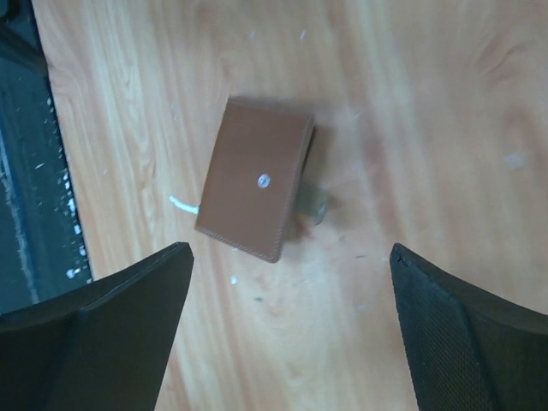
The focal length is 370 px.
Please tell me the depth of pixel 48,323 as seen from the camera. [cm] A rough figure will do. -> 7cm
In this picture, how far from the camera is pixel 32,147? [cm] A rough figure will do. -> 36cm
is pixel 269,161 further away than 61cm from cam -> No
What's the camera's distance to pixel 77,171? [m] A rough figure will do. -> 0.34m
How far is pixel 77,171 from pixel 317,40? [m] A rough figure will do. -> 0.24m
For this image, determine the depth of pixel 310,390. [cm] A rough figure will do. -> 28cm
